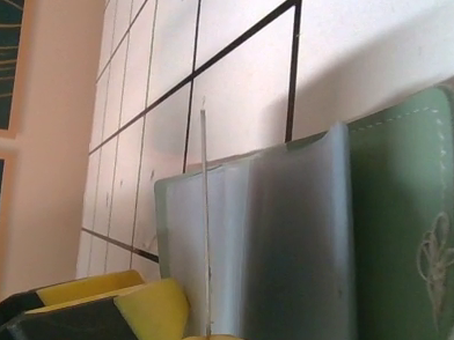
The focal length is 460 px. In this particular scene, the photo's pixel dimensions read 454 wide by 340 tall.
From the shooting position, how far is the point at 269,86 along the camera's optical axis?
16.3 cm

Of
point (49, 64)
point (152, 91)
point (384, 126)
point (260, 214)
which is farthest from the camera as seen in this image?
point (49, 64)

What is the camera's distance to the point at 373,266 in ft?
0.32

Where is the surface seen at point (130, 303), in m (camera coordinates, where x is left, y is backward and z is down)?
(0.035, -0.160, 0.048)

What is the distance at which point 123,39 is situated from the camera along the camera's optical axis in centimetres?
46.3

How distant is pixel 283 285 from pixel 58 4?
66.8 centimetres

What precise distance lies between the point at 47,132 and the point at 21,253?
0.583 feet

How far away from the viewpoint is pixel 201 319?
0.570 ft

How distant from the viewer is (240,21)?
0.19m

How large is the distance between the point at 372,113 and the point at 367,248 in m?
0.03

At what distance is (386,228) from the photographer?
0.10 meters

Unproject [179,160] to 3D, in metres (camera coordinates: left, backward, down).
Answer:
(0.025, -0.244, -0.005)

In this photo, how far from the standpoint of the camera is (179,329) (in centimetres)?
17.4

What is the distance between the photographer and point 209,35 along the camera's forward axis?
0.741ft

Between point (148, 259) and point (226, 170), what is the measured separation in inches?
5.46

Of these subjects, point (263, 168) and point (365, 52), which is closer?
point (365, 52)

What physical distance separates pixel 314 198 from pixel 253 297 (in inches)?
1.76

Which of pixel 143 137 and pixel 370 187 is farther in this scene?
pixel 143 137

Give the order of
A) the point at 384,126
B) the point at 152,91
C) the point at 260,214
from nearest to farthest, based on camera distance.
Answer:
the point at 384,126 → the point at 260,214 → the point at 152,91

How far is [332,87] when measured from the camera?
12.9 cm

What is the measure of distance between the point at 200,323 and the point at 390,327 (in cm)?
9.8

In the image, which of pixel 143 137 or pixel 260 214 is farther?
pixel 143 137

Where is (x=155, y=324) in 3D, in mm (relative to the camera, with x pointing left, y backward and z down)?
(26, -164, 57)
